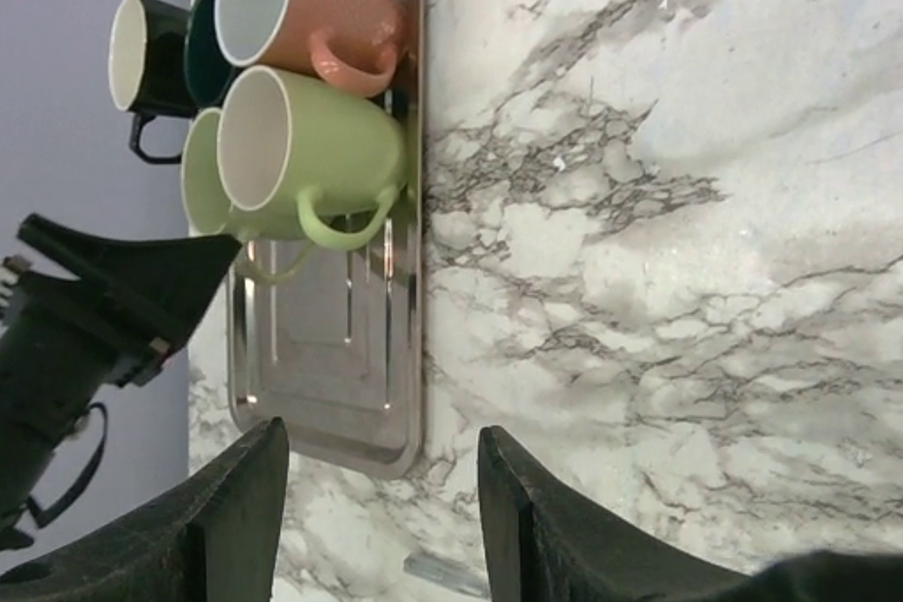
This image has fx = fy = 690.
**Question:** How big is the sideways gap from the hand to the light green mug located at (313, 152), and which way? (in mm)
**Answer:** left 44 millimetres

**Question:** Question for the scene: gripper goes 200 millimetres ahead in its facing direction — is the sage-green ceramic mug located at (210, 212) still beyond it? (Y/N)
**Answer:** Y

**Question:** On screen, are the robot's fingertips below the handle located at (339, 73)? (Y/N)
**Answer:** Y

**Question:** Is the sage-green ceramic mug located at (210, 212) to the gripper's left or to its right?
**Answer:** left

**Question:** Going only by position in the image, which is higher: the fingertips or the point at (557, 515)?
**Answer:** the fingertips

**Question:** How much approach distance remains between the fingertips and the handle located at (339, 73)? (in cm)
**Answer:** around 27.5 centimetres

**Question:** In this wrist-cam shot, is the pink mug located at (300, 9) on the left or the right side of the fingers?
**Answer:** left

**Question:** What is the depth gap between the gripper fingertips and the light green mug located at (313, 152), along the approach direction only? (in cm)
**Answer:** around 24.8 centimetres

